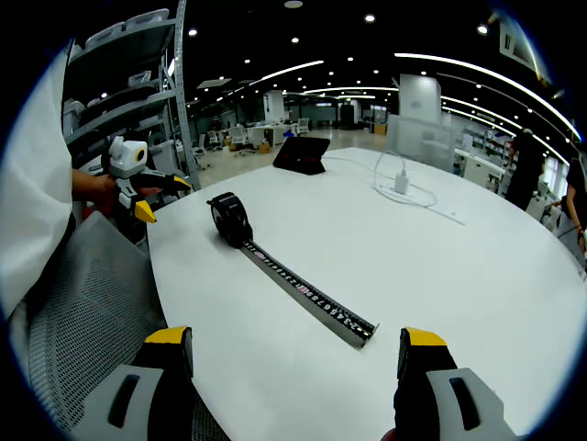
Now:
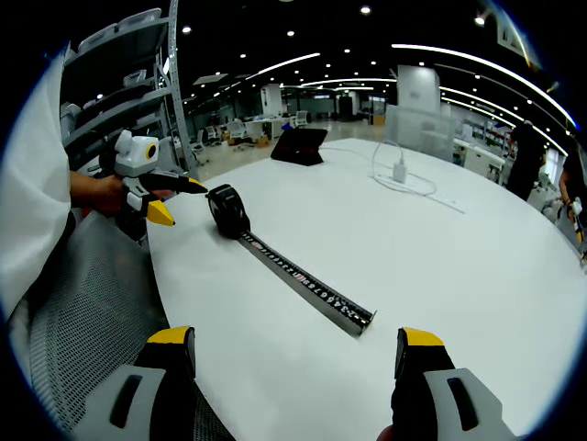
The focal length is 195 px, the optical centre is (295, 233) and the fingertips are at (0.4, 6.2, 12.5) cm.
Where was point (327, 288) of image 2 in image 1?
[331, 301]
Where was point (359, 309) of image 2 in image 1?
[362, 322]
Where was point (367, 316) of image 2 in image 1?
[369, 328]
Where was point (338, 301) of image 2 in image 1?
[341, 314]
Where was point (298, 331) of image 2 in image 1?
[300, 341]
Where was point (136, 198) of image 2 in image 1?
[126, 198]
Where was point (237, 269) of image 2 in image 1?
[237, 277]
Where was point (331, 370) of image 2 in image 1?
[333, 380]
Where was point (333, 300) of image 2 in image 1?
[336, 313]
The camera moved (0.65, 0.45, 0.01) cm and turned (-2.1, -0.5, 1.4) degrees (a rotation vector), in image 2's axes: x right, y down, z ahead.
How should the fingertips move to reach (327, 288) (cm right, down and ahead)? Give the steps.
In image 1: (331, 301)
Lens distortion: small
Corrected for the turn = (331, 301) rotated by (2.1, 0.5, -1.4) degrees = (334, 292)
Parallax in x = 334 - 327 = 7 px, too small to triangulate
Estimated depth: about 21.3 cm
Right of the camera: about 3.6 cm
Down from the camera: about 6.3 cm
Offset = (right, down, depth) - fingertips = (3.6, 6.3, 21.3) - (0.4, 6.2, 12.5) = (3.2, 0.1, 8.8) cm
Would the fingertips close on that exact spot? no
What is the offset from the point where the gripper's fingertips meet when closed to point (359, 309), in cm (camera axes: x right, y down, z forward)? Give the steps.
In image 1: (362, 322)
Lens distortion: too large to triangulate
Estimated depth: about 18.5 cm
Right of the camera: about 6.7 cm
Down from the camera: about 7.9 cm
Offset = (right, down, depth) - fingertips = (6.7, 7.9, 18.5) - (0.4, 6.2, 12.5) = (6.3, 1.7, 6.0) cm
Would the fingertips close on that exact spot? no
